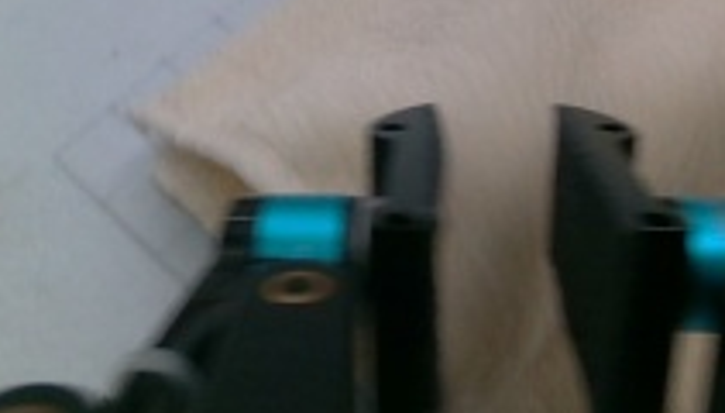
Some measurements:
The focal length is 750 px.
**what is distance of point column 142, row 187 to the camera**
I'd say 19.6 cm.

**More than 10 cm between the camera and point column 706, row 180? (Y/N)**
Y

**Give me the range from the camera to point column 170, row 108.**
Point column 170, row 108 sits about 19.5 cm away.

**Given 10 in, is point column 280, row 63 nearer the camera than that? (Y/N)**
Y

